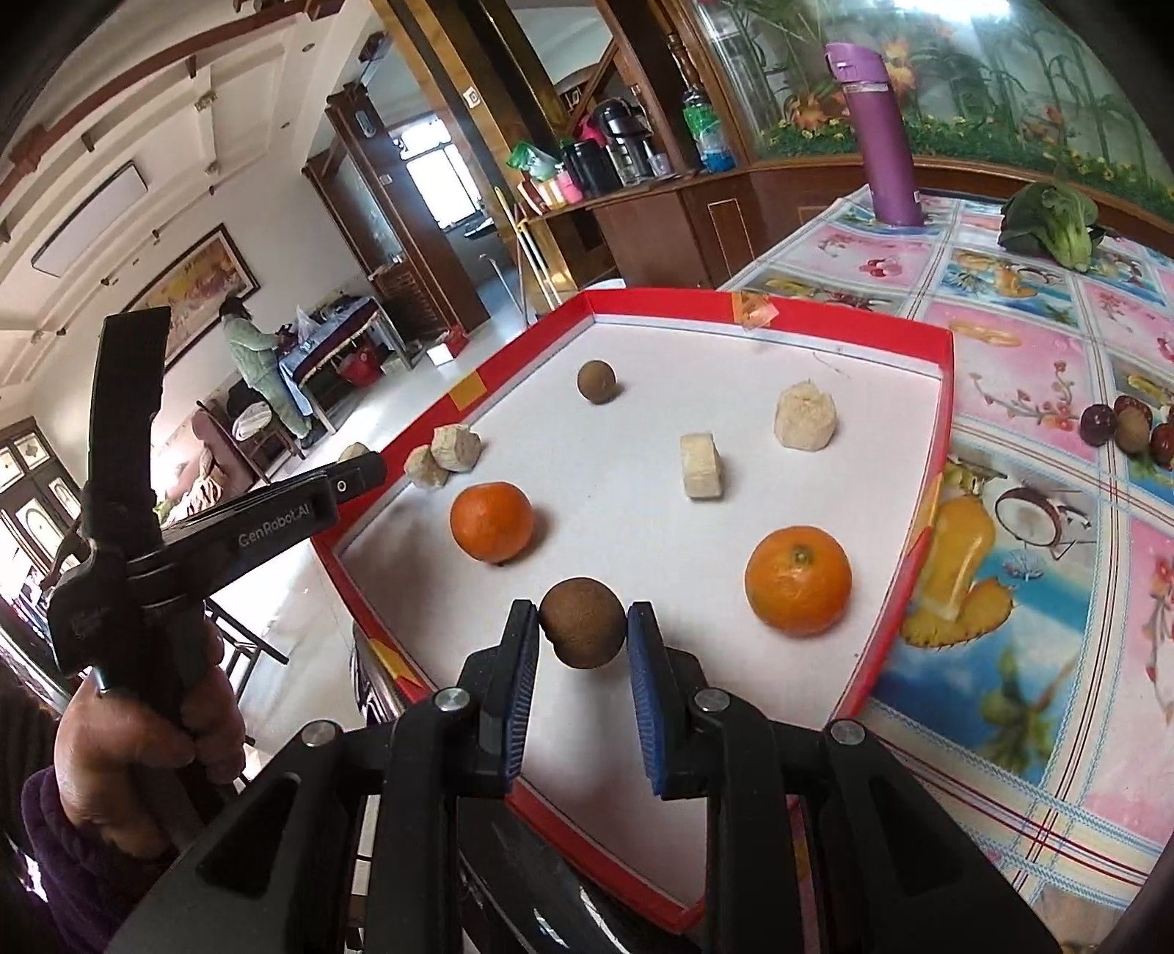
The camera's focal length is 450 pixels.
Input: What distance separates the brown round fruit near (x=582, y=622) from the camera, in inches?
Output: 4.6 in.
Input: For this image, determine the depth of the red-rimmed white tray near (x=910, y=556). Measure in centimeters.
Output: 11.1 cm.
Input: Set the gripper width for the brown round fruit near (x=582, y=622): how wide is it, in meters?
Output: 0.022 m.
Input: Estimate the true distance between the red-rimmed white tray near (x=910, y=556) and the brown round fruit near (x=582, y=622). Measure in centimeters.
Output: 10.2 cm.
